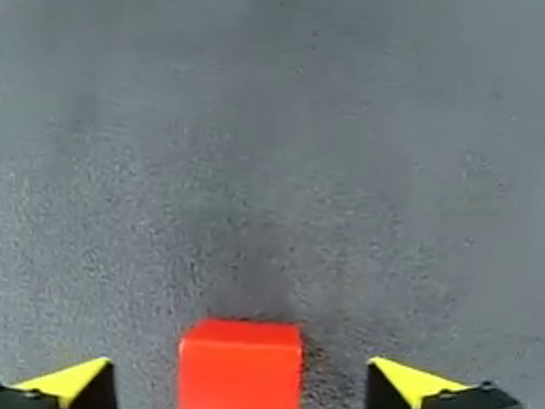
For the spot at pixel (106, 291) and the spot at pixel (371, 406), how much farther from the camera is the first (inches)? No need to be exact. 1 inch.
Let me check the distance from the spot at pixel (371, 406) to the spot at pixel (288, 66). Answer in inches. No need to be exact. 4 inches.
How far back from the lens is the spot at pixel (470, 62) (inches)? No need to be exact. 5 inches.
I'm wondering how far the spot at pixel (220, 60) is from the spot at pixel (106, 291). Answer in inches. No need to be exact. 3 inches.
